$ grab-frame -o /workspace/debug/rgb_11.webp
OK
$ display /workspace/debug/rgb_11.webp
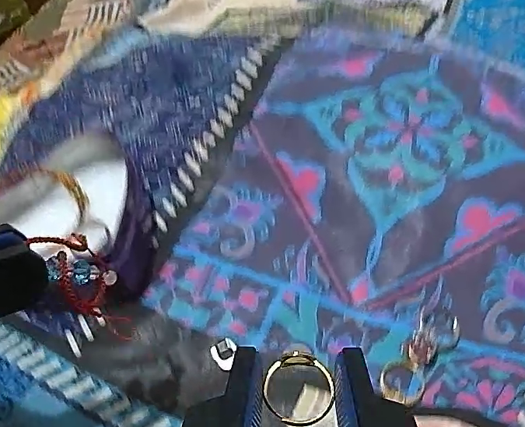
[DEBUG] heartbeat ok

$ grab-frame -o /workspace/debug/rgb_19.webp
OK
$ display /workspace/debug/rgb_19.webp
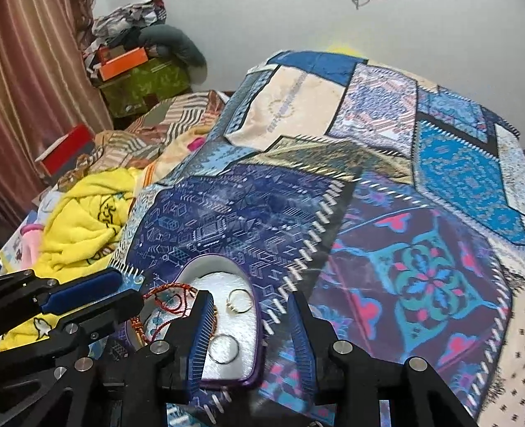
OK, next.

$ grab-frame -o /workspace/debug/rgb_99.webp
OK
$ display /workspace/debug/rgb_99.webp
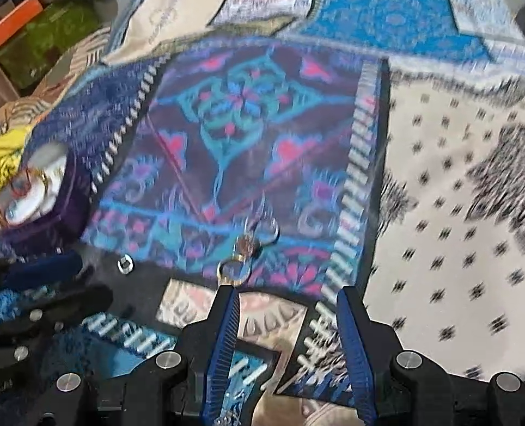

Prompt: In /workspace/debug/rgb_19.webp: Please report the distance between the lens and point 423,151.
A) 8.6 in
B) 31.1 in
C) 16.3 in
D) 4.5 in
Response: C

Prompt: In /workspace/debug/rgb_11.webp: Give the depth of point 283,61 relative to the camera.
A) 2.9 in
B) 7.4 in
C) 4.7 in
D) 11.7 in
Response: D

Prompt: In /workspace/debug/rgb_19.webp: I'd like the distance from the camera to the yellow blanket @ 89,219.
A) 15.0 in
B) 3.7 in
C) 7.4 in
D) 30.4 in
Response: A

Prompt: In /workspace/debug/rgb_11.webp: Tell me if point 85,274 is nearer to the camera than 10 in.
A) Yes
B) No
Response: A

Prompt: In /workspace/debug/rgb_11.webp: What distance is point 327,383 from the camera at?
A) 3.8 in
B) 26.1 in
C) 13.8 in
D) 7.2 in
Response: D

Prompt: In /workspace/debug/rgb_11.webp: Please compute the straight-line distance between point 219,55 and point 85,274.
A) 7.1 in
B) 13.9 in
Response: A

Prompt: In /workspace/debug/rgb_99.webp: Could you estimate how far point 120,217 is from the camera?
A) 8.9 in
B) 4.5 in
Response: A

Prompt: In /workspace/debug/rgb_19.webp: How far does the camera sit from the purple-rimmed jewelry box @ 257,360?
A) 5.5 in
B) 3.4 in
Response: A

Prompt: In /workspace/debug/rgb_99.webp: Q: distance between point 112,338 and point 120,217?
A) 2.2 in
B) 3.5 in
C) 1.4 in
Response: B

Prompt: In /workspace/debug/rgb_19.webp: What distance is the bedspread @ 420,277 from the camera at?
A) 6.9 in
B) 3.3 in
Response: A

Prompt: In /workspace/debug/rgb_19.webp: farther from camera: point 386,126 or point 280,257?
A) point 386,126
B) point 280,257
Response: A

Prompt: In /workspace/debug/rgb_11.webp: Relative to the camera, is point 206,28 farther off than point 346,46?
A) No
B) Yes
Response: B

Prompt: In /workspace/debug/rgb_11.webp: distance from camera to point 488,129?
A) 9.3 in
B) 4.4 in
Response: A

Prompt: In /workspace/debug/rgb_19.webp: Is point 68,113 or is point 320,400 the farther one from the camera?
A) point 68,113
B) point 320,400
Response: A

